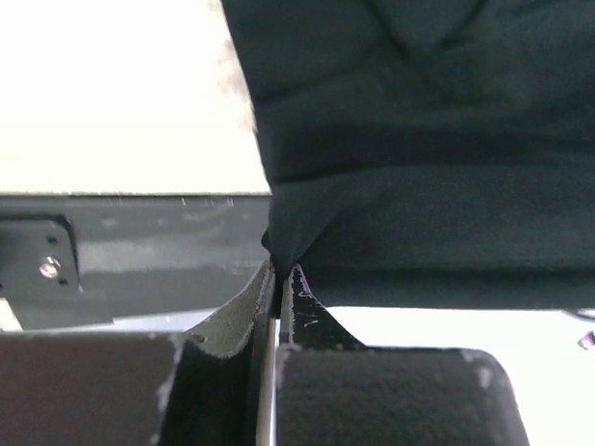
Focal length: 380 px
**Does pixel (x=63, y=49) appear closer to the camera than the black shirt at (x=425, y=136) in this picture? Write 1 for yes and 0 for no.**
1

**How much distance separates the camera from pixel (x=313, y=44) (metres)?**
0.221

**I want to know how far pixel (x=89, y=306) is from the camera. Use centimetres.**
30.3

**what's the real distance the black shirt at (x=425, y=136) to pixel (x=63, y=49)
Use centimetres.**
21.2

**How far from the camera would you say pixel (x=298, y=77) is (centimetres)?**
22.9

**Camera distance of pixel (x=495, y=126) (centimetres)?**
24.2

